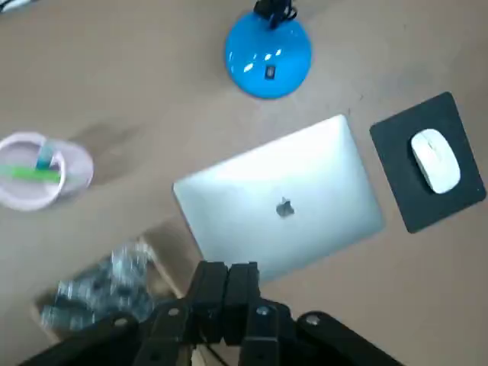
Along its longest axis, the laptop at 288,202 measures 30.7 cm.
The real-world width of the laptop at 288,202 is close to 21.5 cm.
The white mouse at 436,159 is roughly 6.0 cm across.
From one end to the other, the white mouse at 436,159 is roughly 11.5 cm.
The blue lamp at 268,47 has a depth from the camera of 46.8 cm.
